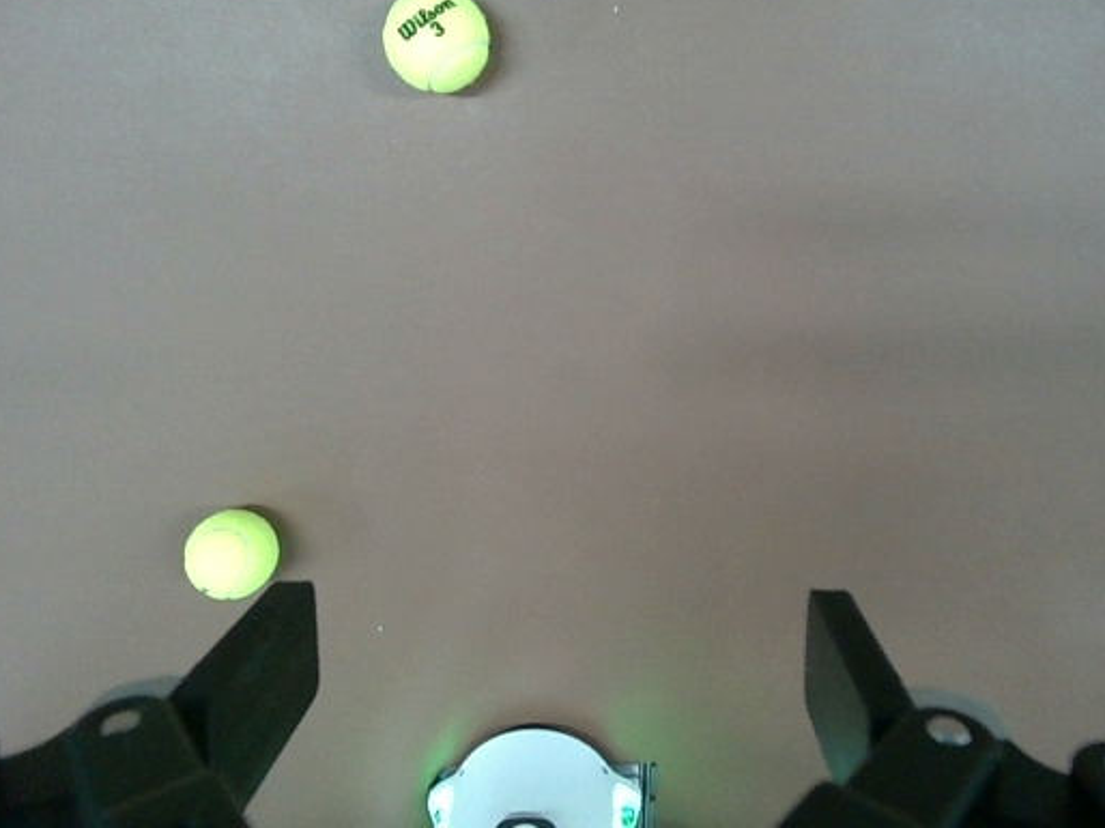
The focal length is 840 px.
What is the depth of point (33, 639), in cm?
69.3
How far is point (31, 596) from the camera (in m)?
0.683
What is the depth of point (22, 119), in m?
0.588
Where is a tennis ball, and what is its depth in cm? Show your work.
Location: (433, 26)
Opposite edges: (383, 39), (489, 39)
Size in pixels = 489 - 383 = 106 px
Physical size ≈ 6.7 cm
Depth = focal length · physical size / size in pixels = 840 · 6.7 / 106 = 53.1 cm
